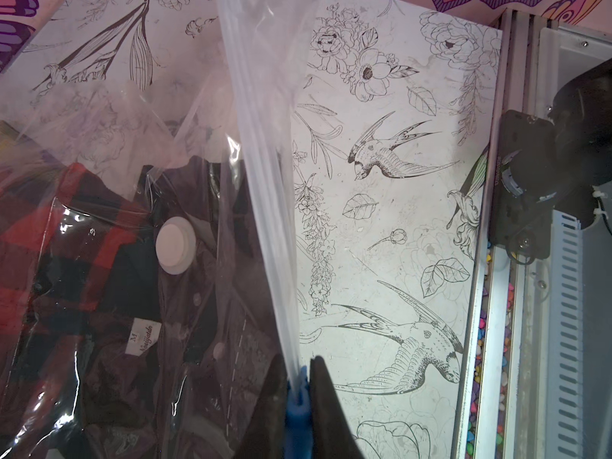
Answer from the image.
the blue clip seen at (298, 409) distance from viewpoint: 77 mm
camera range to the spot at pixel (240, 435): 221 mm
more distant: the spot at pixel (440, 294) or the spot at pixel (591, 36): the spot at pixel (591, 36)
extra depth of the spot at pixel (508, 147) over the spot at pixel (400, 372): 68 mm
the spot at pixel (467, 161) depth (from camera): 364 mm
the spot at pixel (354, 144) camera range: 363 mm
the spot at pixel (400, 372) ↔ the blue clip seen at (298, 409) distance: 256 mm
